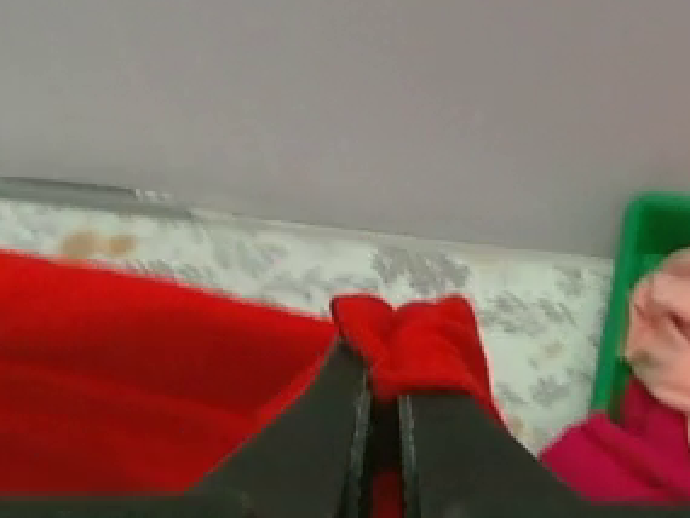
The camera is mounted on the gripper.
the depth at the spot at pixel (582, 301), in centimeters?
71.6 cm
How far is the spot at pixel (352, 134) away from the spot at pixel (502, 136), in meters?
0.118 m
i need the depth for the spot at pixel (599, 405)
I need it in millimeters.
600 mm
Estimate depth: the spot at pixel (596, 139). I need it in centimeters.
65.8 cm
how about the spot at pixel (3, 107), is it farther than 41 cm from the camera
yes
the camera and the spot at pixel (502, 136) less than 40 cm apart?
no
